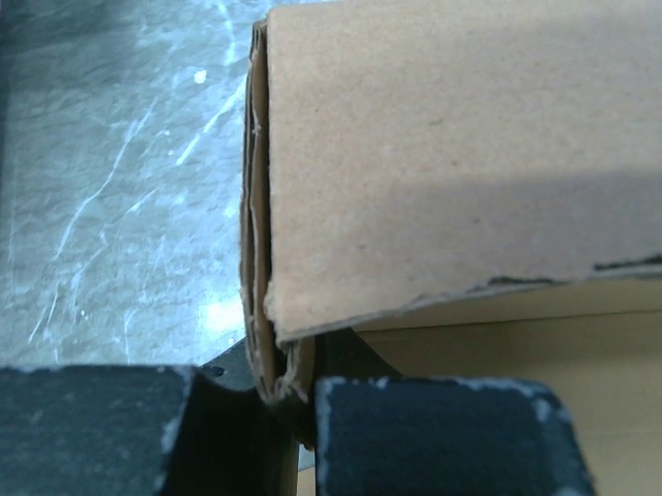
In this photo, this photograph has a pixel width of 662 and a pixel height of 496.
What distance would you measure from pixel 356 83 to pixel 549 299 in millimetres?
164

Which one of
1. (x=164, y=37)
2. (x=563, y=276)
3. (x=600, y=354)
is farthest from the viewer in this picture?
(x=164, y=37)

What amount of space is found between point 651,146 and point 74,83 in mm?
355

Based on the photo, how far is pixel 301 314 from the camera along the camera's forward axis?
2.58 inches

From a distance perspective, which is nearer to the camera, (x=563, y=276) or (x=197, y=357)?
(x=563, y=276)

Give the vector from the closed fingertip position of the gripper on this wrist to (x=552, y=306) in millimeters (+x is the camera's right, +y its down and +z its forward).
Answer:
(120, 11, 56)

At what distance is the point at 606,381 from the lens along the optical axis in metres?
0.217

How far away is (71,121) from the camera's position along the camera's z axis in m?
0.294

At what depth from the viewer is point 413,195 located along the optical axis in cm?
7.1

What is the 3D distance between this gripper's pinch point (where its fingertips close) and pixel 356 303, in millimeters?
85

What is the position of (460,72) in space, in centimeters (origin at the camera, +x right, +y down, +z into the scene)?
(2.6, -3.5, 7.9)

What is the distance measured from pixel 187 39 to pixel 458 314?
0.273m

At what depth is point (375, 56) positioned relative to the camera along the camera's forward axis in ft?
0.272

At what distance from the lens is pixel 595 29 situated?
81 millimetres

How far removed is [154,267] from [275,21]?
0.209m

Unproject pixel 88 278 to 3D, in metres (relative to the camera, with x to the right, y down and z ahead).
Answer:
(-0.159, 0.018, 0.264)

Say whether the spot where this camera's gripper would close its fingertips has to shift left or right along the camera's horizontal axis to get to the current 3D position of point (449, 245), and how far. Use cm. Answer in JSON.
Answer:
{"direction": "right", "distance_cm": 2.6}

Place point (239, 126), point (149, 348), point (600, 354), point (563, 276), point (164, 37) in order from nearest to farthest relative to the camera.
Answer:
point (563, 276) → point (600, 354) → point (149, 348) → point (239, 126) → point (164, 37)

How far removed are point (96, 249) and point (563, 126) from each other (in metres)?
0.279

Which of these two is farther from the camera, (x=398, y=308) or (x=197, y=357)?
(x=197, y=357)

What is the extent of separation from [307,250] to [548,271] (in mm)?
40

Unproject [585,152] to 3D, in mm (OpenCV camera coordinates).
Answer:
(46, -18, 71)

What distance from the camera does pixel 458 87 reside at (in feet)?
0.256

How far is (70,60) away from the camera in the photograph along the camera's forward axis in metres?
0.306

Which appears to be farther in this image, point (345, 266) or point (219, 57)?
point (219, 57)

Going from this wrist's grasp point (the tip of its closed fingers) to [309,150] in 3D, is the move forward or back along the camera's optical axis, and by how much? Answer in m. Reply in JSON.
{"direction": "back", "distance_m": 0.073}

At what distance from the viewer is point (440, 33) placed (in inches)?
3.28
